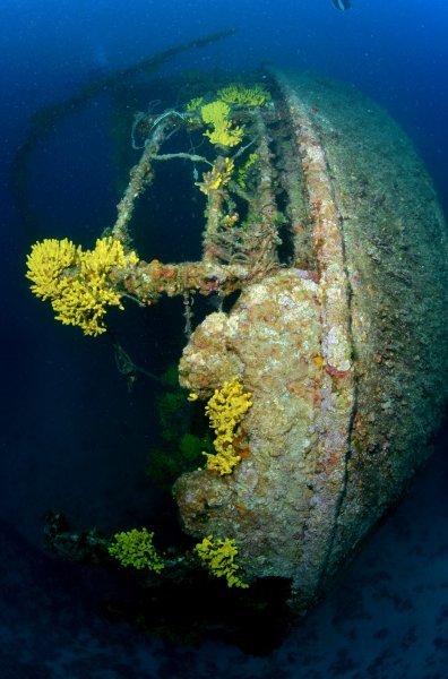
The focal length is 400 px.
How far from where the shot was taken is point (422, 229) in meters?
6.06

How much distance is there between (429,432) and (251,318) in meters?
2.67

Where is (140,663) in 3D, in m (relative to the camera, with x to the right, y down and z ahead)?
(-1.19, 4.62, 5.75)

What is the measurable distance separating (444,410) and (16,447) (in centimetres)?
803

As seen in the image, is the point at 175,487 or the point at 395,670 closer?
the point at 175,487

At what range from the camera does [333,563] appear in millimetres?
3332

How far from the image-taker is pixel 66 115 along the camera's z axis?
1059 centimetres

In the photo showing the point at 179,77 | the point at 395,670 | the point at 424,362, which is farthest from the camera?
the point at 179,77

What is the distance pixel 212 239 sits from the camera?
4371mm

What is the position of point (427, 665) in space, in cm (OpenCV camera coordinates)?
(300, 482, 595)

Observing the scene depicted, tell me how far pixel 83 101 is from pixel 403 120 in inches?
949

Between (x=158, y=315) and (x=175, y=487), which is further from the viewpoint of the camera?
(x=158, y=315)

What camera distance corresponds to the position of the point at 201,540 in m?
3.29

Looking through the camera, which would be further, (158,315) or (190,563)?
(158,315)

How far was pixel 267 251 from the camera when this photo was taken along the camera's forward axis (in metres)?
3.99

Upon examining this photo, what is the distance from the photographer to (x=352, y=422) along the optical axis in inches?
127

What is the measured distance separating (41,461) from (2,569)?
2041mm

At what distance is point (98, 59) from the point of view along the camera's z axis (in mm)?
36469

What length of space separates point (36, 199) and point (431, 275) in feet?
35.8

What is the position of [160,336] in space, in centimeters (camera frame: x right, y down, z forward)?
(-136, -6, 859)

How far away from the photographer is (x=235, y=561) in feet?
10.7

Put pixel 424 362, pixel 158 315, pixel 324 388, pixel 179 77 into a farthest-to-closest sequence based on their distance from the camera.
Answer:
pixel 179 77
pixel 158 315
pixel 424 362
pixel 324 388

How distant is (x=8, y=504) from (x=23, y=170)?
811 cm
